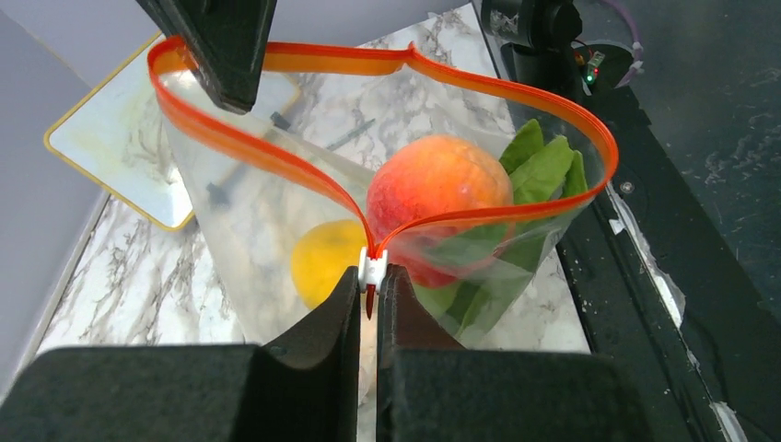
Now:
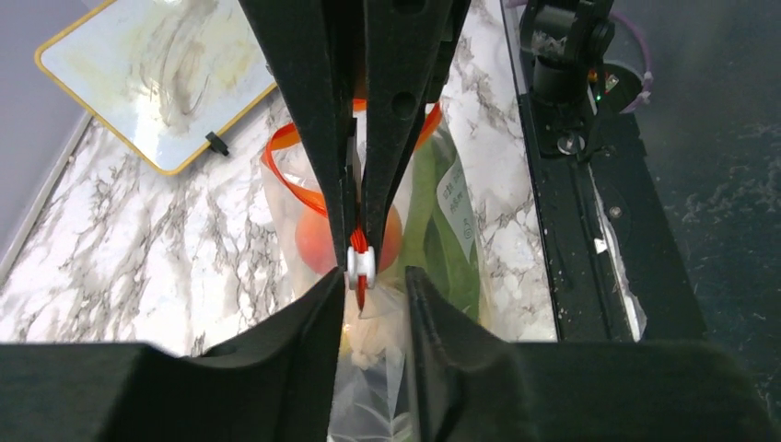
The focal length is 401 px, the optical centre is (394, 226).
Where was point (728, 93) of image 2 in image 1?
[729, 45]
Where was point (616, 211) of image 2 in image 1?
[627, 186]
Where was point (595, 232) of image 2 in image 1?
[608, 213]
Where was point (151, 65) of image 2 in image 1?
[149, 130]
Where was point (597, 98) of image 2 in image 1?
[588, 79]
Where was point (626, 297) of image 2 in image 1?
[657, 277]
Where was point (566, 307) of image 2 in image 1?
[590, 298]
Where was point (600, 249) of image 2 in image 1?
[617, 229]
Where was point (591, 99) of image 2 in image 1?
[583, 83]
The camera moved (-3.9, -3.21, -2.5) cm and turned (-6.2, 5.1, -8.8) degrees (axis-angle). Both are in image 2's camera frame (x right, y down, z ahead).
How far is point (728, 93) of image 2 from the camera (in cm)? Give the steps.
Same point in image 1: (729, 45)
Lens distortion: small
Corrected for the turn = (729, 45) rotated by (6.2, -5.1, 8.8) degrees = (712, 56)
Parallax in y = 56 - 93 = -37 px
Pixels from centre = 56 - 226 = -170 px
Depth = (focal length × move down - pixels from centre × move ahead) / parallax = (401 × (-3.21) - (-170) × (-2.5)) / (-37) = (-1287.21 - 425) / (-37) = -1712.21 / (-37) = 46.3 cm
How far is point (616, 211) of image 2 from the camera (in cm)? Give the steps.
Same point in image 1: (627, 186)
Lens distortion: small
Corrected for the turn = (627, 186) rotated by (6.2, -5.1, 8.8) degrees = (590, 177)
Parallax in y = 177 - 211 = -34 px
Pixels from centre = 177 - 226 = -49 px
Depth = (focal length × move down - pixels from centre × move ahead) / parallax = (401 × (-3.21) - (-49) × (-2.5)) / (-34) = (-1287.21 - 122.5) / (-34) = -1409.71 / (-34) = 41.5 cm
